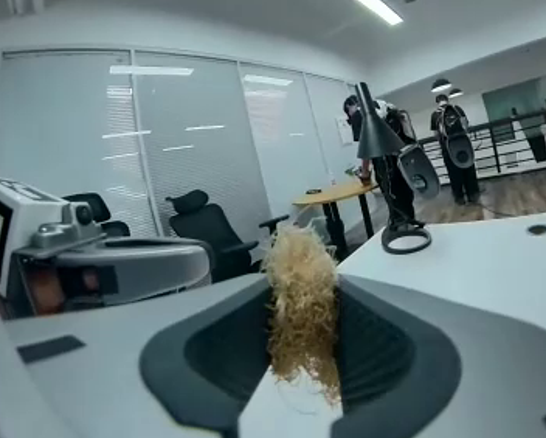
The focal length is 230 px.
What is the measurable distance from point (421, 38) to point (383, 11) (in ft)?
5.778

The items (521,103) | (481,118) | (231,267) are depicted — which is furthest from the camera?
(481,118)

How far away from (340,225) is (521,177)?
10.302 ft

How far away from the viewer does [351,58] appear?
362.3cm

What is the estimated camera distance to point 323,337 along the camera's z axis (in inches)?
3.97

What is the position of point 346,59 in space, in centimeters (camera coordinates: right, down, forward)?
(132.2, -291.4, 353.4)

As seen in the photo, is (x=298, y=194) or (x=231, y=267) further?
(x=298, y=194)

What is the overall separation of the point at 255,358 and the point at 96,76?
2.430 meters

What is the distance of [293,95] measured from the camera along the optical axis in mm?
2788

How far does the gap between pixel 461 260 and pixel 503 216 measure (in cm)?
236.8

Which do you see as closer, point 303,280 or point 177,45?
point 303,280

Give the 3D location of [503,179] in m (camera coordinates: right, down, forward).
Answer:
(3.731, -0.441, 2.733)

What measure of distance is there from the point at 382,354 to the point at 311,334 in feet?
0.112

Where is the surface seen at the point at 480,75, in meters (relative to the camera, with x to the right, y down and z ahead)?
(4.054, -2.635, 2.937)

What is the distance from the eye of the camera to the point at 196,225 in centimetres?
170.2

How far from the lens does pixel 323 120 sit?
307.6cm

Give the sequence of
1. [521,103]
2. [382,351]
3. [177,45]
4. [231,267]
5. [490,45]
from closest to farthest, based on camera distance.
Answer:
1. [382,351]
2. [231,267]
3. [177,45]
4. [490,45]
5. [521,103]

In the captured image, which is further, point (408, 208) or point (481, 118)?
point (481, 118)

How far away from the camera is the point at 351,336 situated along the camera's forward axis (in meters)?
0.092

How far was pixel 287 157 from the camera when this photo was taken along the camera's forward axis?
8.859 feet

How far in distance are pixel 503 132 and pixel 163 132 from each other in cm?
529.3

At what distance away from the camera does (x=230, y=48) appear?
226.3cm

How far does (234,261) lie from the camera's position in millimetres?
1689
